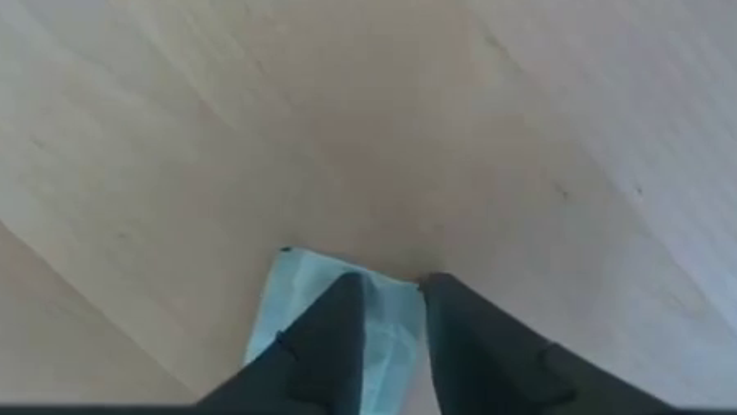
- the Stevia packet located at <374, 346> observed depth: 0.099 meters
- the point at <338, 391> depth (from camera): 0.071 meters
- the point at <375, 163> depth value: 0.095 meters
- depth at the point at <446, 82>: 0.092 meters
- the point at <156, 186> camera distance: 0.093 meters
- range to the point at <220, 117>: 0.091 meters
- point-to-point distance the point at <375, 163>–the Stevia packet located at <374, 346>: 0.034 meters
